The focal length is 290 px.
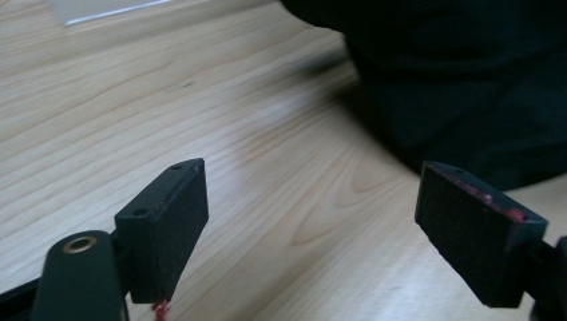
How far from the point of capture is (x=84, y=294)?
0.048m

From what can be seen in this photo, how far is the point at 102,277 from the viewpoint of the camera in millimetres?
52

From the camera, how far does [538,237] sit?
0.065 metres

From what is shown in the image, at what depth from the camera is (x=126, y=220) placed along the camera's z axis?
0.209ft
